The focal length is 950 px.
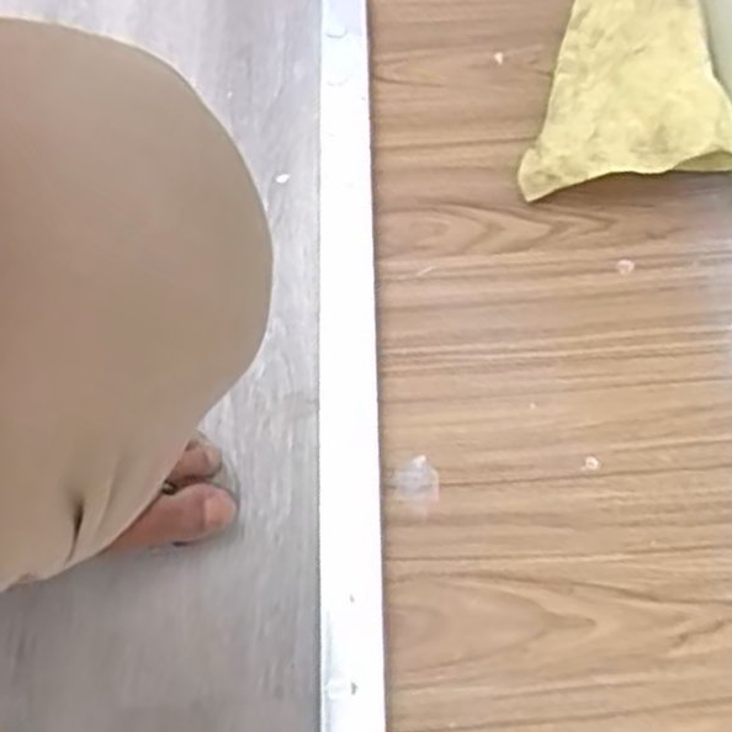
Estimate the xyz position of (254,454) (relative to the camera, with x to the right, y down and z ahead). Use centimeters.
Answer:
(-7.3, 5.8, 62.5)

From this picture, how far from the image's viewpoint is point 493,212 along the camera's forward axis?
706mm

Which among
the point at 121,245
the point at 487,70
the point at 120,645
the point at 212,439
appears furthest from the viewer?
the point at 487,70

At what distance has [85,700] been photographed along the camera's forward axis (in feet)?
1.806

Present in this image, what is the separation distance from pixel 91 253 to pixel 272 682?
39.4cm

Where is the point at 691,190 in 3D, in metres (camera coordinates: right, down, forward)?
(0.242, -0.129, 0.716)

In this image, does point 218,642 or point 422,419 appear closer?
point 218,642

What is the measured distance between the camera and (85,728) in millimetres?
545

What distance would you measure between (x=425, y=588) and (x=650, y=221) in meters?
0.316

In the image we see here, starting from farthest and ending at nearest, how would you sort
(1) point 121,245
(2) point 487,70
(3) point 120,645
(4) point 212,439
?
(2) point 487,70, (4) point 212,439, (3) point 120,645, (1) point 121,245

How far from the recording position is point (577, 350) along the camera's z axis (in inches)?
25.91

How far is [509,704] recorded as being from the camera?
0.553 m

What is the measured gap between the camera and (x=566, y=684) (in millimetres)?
557

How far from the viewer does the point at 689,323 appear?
66.5cm

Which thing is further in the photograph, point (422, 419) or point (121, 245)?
point (422, 419)

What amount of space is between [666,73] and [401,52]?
212 mm

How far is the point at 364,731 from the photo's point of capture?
1.728ft

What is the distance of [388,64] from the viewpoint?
0.771m

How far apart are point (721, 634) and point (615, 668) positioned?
0.226 feet

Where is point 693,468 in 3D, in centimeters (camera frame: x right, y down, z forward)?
(21.1, 6.7, 61.5)

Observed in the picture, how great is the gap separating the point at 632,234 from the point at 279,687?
1.311 ft

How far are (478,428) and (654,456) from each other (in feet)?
0.377
